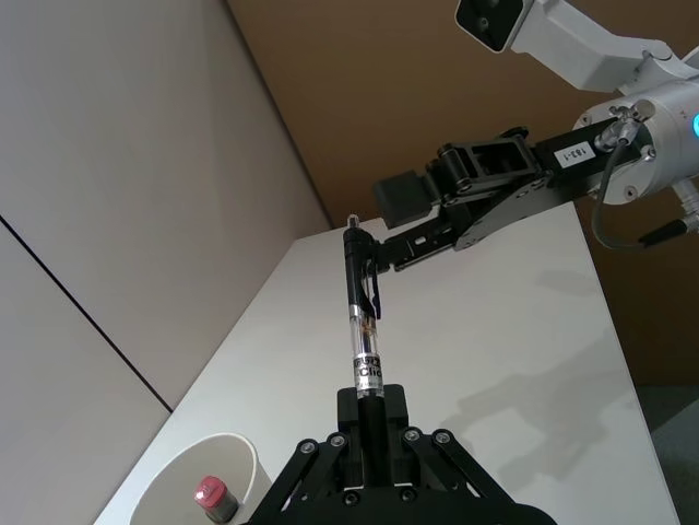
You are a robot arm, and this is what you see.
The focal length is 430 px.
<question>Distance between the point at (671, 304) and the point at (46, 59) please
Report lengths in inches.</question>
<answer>42.0 inches.</answer>
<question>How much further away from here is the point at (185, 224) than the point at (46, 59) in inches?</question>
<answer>5.6 inches.</answer>
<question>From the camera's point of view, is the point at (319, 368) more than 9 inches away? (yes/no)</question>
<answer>Yes.</answer>
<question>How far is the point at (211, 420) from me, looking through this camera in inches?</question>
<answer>19.4 inches.</answer>
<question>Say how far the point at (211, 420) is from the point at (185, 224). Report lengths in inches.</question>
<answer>10.8 inches.</answer>
